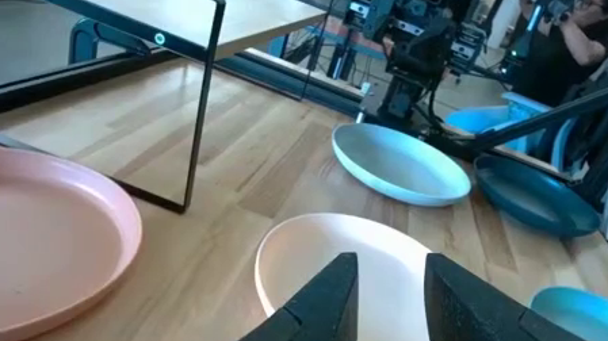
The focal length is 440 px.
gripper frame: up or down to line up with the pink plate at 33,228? down
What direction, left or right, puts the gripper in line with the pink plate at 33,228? left
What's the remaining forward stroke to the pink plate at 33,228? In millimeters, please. 183 millimeters
